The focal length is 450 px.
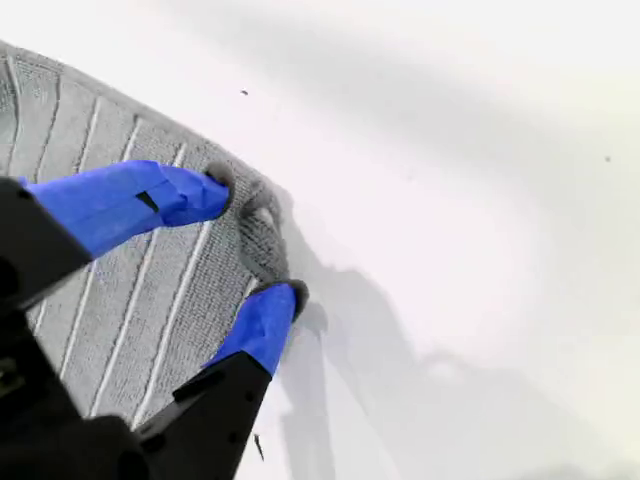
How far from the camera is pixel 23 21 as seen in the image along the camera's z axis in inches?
9.06
